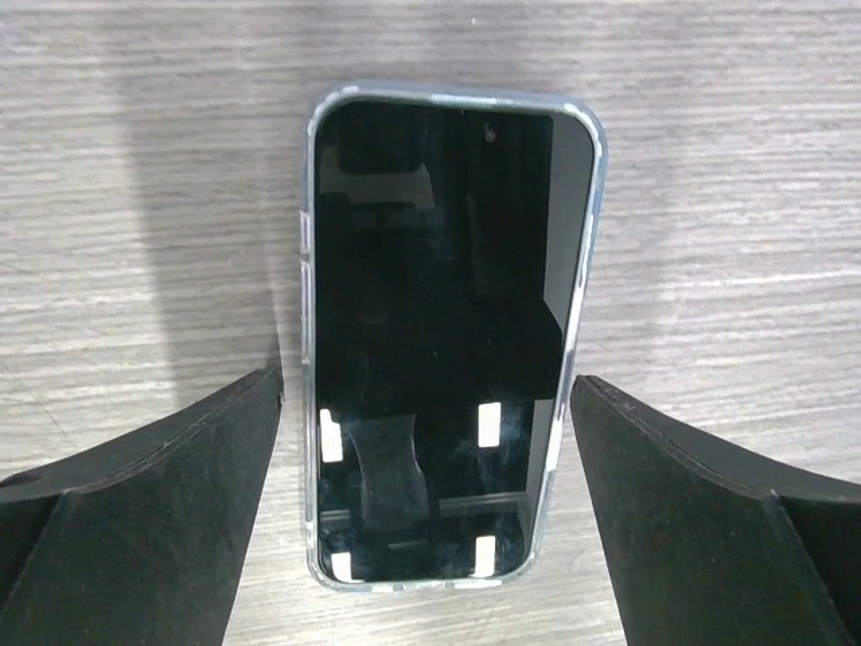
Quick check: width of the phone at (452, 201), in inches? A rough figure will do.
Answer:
roughly 3 inches
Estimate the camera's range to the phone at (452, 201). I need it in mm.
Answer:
roughly 133 millimetres
